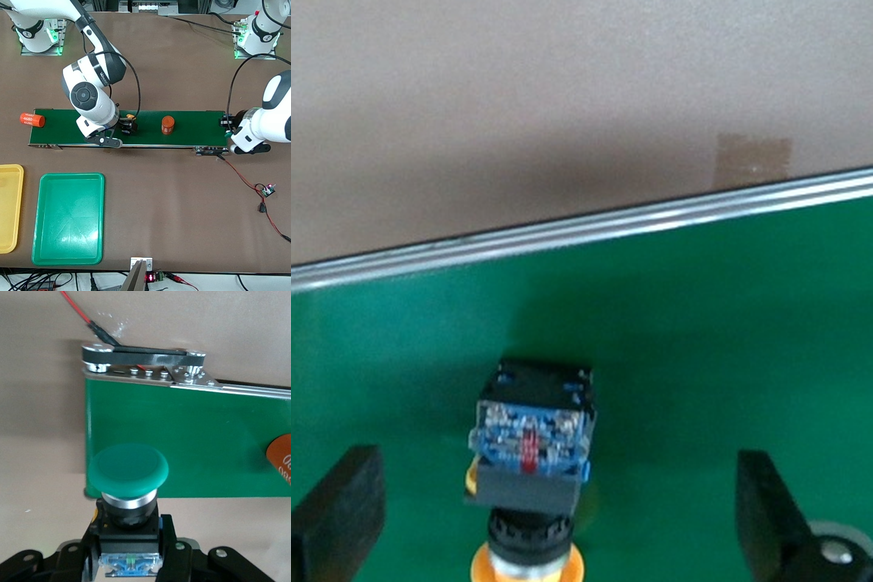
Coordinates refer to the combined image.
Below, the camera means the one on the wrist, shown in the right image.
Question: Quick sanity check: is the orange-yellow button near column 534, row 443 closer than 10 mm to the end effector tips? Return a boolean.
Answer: False

